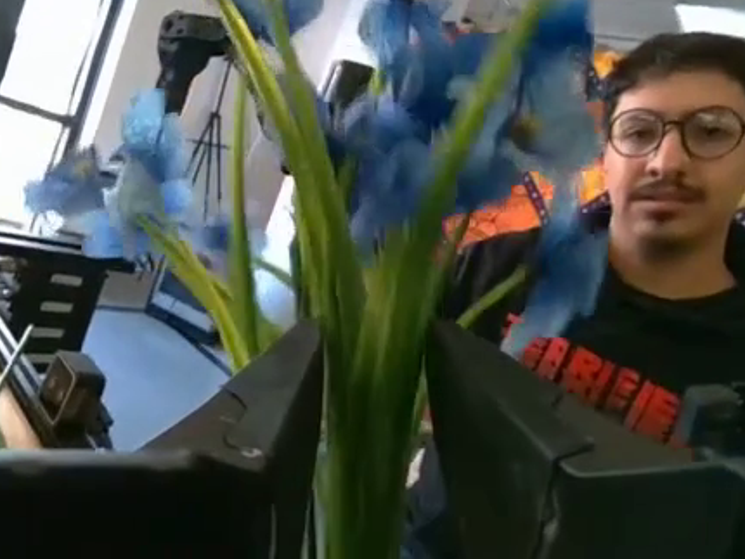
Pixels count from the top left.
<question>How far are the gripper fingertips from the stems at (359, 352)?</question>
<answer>Roughly 0.006 m</answer>
